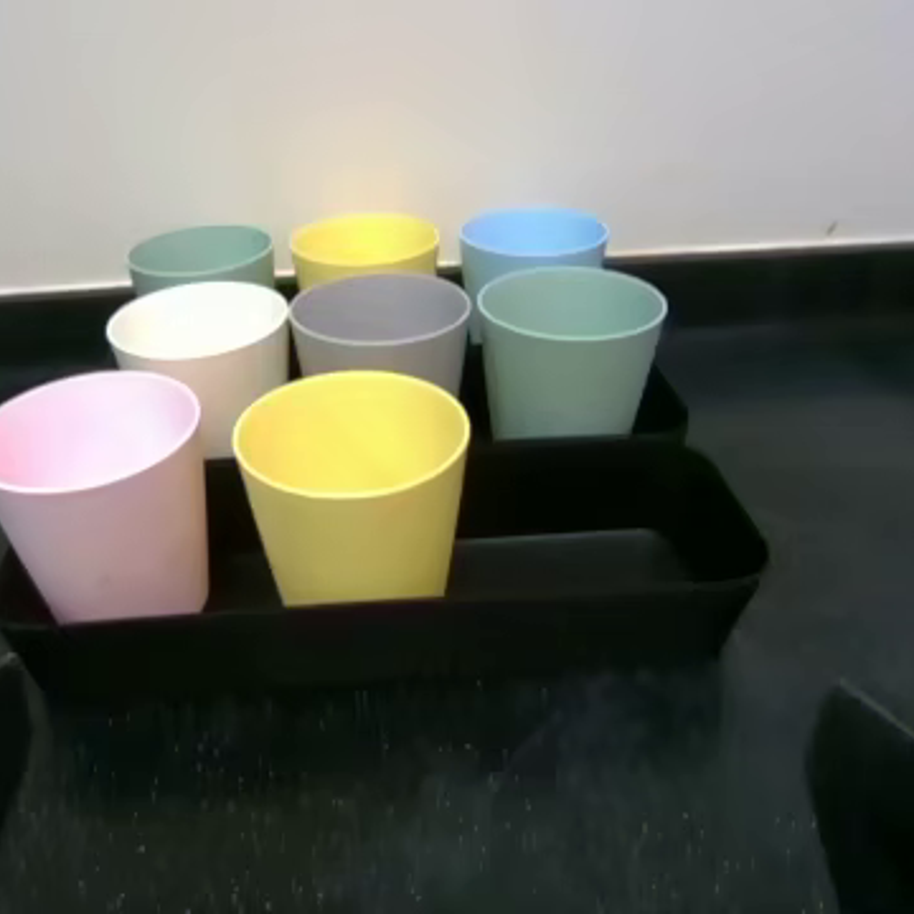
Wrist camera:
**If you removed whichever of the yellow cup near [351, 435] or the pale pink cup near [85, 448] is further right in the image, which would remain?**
the pale pink cup

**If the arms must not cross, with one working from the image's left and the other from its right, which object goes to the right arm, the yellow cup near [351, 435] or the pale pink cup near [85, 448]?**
the yellow cup

